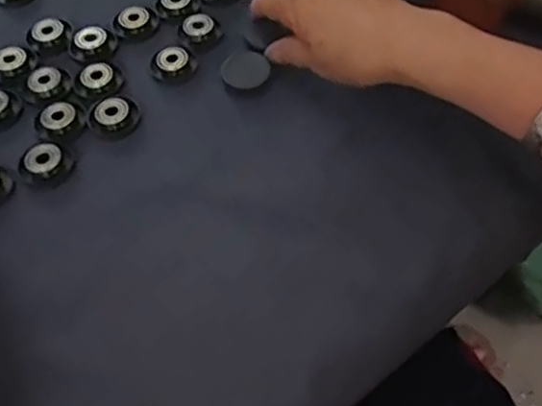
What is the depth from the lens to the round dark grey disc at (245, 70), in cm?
46.5
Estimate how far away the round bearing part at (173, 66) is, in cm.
47.3
